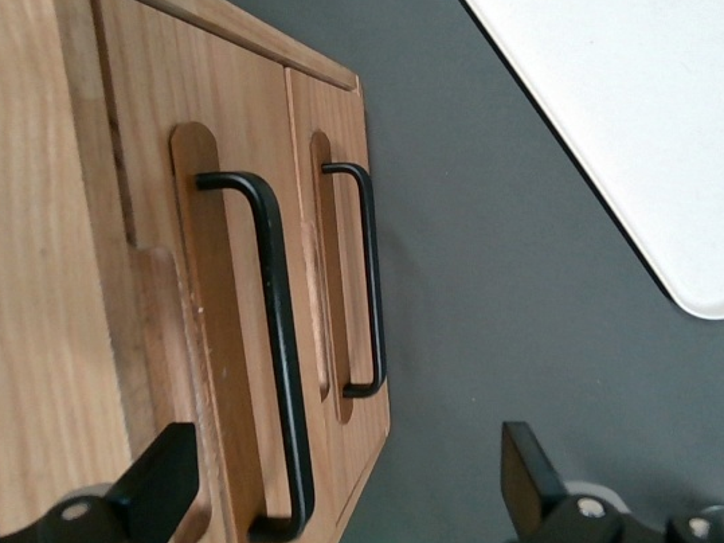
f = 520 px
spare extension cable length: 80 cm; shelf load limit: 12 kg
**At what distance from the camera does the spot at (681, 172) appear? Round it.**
16 inches

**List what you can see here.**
A light wood cabinet, two black handles on wooden backing strips, a grey surface, a white rounded-corner panel and black gripper fingers.

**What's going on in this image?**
A gripper's dark fingers are at the bottom edge of the view, facing a light wood unit with black handles, with a white panel off to the upper right.

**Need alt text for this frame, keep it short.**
Wrist-camera view of a small wooden cabinet with black bar handles on a grey surface.

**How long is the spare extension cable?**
80 cm

